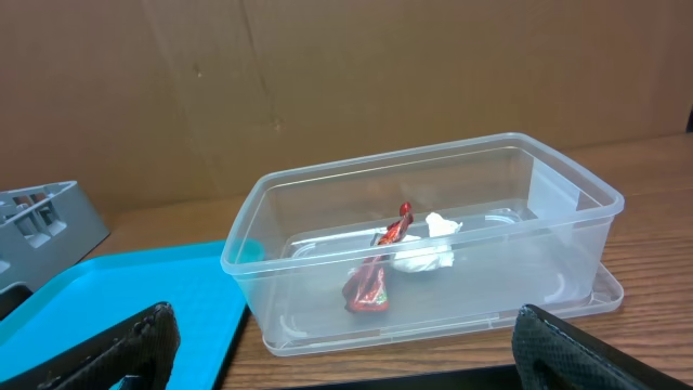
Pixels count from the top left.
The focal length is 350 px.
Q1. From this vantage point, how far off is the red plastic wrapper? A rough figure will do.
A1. ~279 mm.

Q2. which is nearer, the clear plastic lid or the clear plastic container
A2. The clear plastic container.

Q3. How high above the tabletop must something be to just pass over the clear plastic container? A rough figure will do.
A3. ~103 mm.

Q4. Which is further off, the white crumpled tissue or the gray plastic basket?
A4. The gray plastic basket.

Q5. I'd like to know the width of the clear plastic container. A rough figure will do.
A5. ~289 mm.

